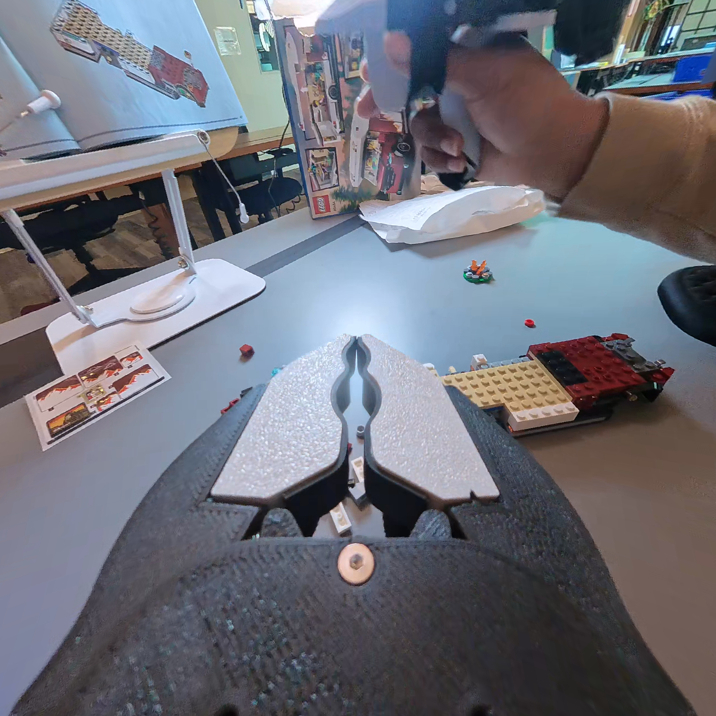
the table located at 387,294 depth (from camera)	35 centimetres
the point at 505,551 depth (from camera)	6 centimetres
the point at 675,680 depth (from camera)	12 centimetres
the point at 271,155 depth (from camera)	179 centimetres
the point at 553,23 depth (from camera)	17 centimetres
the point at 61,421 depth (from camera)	25 centimetres
